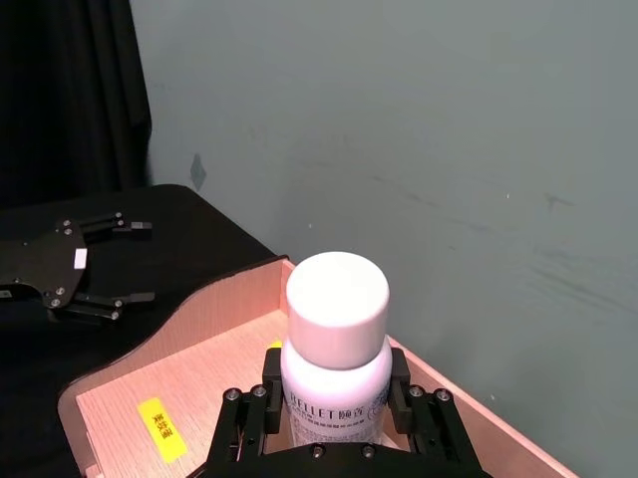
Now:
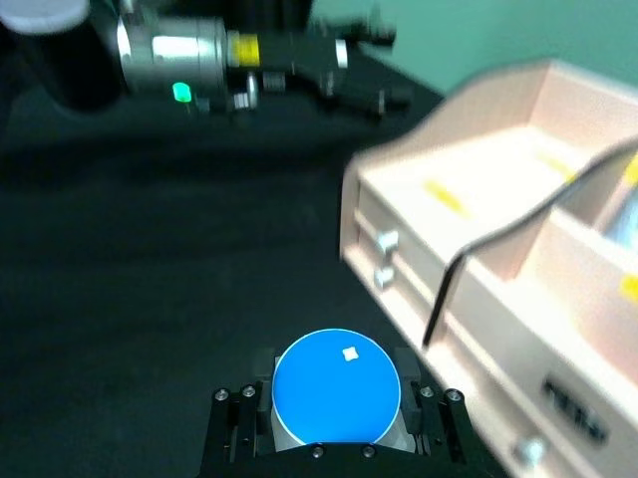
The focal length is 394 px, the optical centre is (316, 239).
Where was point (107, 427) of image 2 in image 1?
out of view
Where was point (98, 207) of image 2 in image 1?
out of view
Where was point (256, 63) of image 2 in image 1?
out of view
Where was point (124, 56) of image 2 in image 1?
out of view
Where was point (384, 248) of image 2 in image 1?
out of view
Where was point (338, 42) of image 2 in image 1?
[78, 245]
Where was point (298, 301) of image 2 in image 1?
out of view
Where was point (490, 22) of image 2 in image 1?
[278, 186]
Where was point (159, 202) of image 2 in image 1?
out of view
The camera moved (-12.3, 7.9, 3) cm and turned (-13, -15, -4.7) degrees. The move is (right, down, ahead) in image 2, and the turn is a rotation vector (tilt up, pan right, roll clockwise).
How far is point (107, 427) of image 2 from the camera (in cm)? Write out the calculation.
Match in image 1: out of view, so can't triangulate
Estimated depth: about 23.2 cm
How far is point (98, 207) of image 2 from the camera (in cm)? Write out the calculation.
Match in image 1: out of view, so can't triangulate
Estimated depth: about 38.8 cm
